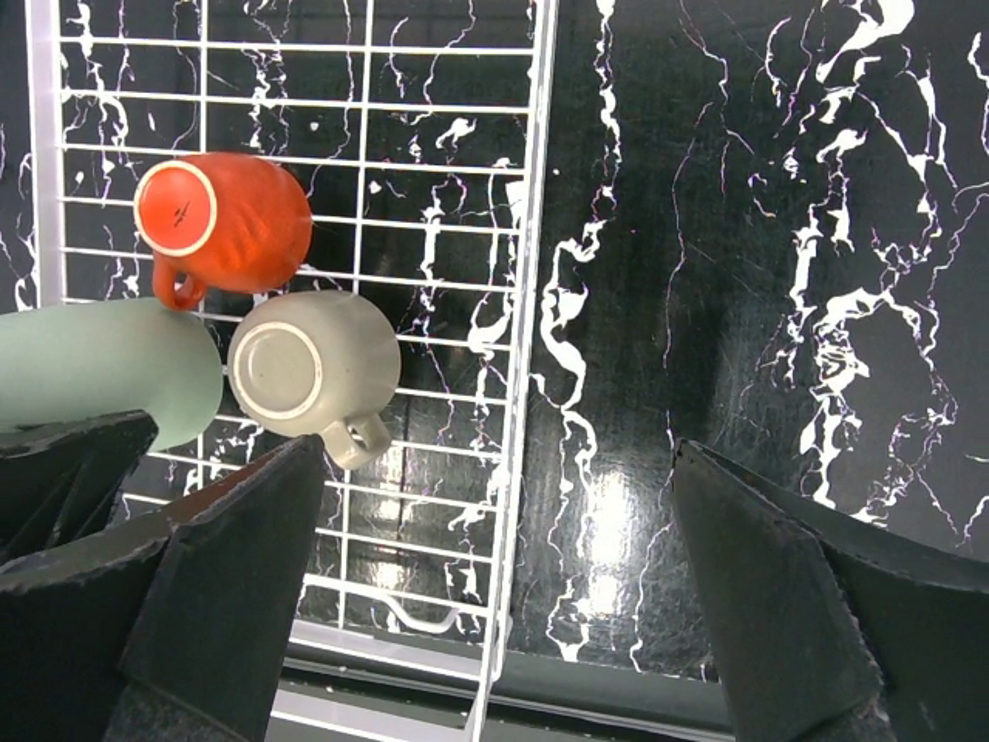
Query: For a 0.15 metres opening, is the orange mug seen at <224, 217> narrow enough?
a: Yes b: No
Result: a
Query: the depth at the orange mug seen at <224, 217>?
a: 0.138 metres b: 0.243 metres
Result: b
